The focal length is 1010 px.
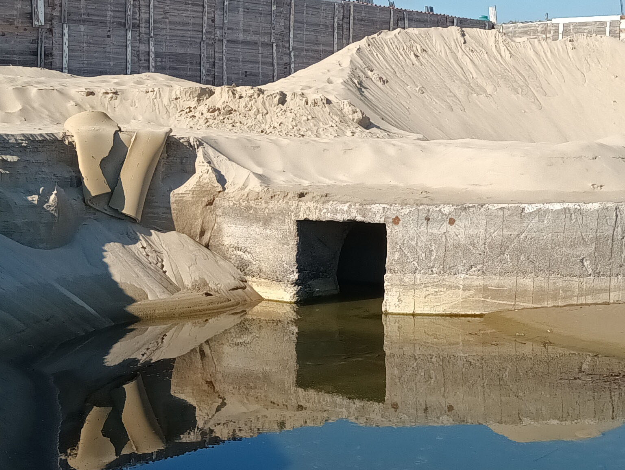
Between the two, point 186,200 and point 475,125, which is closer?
point 186,200

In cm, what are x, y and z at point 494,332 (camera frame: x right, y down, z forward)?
(192, 102, 1057)

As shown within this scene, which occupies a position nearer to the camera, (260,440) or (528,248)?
(260,440)

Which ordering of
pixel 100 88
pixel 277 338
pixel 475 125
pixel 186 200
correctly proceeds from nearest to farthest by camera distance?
pixel 277 338
pixel 186 200
pixel 100 88
pixel 475 125

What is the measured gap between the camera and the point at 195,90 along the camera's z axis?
1591 centimetres

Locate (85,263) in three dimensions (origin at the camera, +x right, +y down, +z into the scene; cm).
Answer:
(-259, 33, 1178)

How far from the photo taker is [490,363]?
9351 mm

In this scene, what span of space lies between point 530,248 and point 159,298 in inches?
171

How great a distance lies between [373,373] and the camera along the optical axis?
30.5 ft

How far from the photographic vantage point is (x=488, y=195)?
12.2 m

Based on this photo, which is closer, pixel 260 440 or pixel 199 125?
pixel 260 440

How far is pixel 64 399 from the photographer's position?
8.21 m

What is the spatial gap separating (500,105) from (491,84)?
0.69 metres

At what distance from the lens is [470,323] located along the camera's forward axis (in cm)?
1111

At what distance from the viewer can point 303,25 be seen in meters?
21.3

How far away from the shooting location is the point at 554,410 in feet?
25.7

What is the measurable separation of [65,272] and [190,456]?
4.83 meters

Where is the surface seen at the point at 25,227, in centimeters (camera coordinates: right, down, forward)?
(-317, -8, 1144)

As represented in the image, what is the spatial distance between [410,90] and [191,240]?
8.94m

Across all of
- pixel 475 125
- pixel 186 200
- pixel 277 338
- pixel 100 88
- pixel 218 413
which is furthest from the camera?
pixel 475 125

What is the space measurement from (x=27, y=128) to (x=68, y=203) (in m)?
1.36

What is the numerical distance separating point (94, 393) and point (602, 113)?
16.0m

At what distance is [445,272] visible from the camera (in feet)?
37.8
